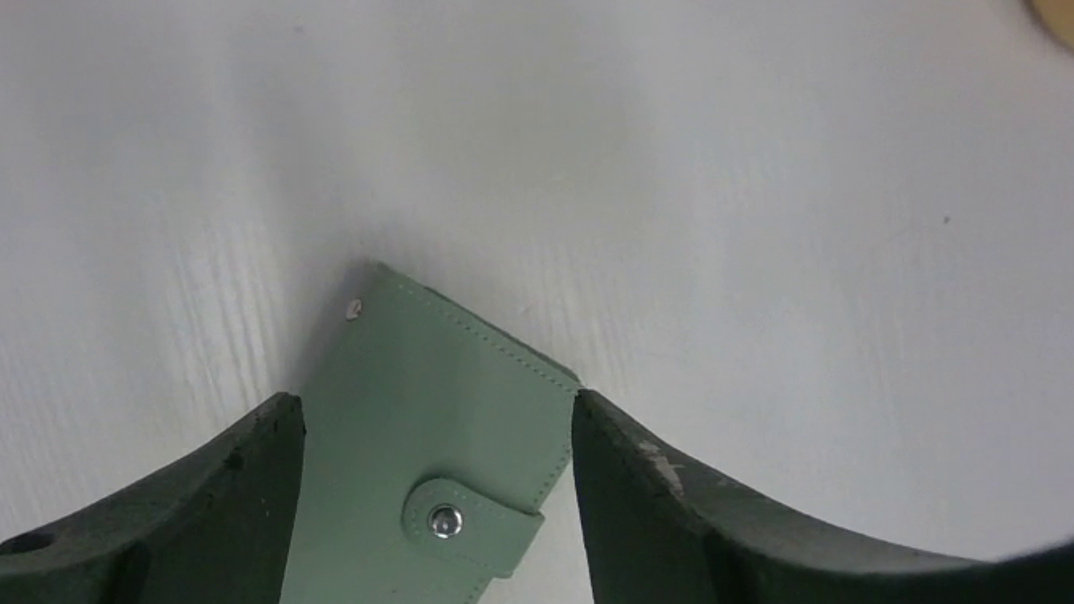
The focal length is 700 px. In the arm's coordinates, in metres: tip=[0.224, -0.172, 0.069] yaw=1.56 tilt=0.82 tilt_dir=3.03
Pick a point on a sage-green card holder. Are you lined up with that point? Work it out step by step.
Sage-green card holder: at (435, 404)
Where the gripper would land if lowered straight down: (419, 376)
Error right in the image ≈ 0.004 m
Error up in the image ≈ -0.008 m
Image right, in the arm's axes = (cos(yaw), sin(yaw)) = (cos(1.56), sin(1.56)) = (0.011, 1.000)
Image up, in the arm's axes = (-sin(yaw), cos(yaw)) = (-1.000, 0.011)
Move = error right × image right + error up × image up = 0.004 × (0.011, 1.000) + (-0.008) × (-1.000, 0.011) = (0.008, 0.004) m
New position = tip + move = (0.224, -0.172) + (0.008, 0.004) = (0.232, -0.168) m
Length of the move = √(0.008² + 0.004²) = 0.009 m
Lined up (within 0.02 m)? 0.009 < 0.02, so yes
